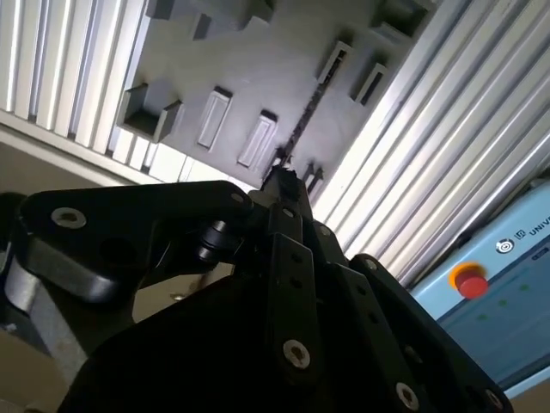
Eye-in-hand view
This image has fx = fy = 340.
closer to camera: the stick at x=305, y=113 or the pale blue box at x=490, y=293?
the stick
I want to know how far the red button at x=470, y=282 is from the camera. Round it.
34 cm
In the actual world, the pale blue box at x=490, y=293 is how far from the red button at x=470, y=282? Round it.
5 cm
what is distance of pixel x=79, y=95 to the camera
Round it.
33 cm
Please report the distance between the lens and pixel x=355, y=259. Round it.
12 cm
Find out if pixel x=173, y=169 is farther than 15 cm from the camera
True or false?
true
